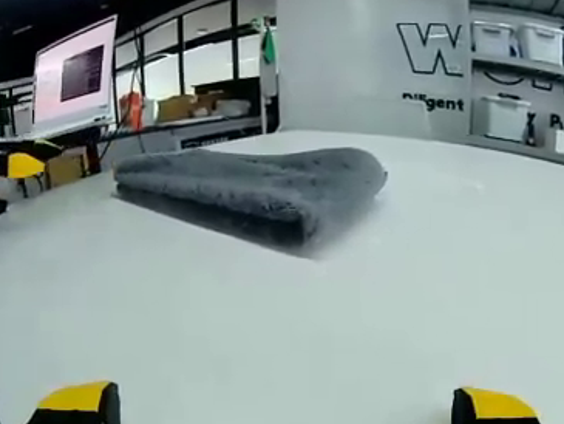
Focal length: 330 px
Q1. The monitor at [74, 73] or the towel at [254, 184], which one's closer?
A1. the towel

Q2. What's the z-distance of the spot at pixel [101, 345] from the camera?
A2. 15.6 centimetres

Q3. What's the length of the vector from the monitor at [74, 73] to the spot at pixel [496, 28]?
A3. 228.0 centimetres

Q4. How far into the scene is the spot at pixel [331, 124], counting from the camera?
A4. 275.6 centimetres

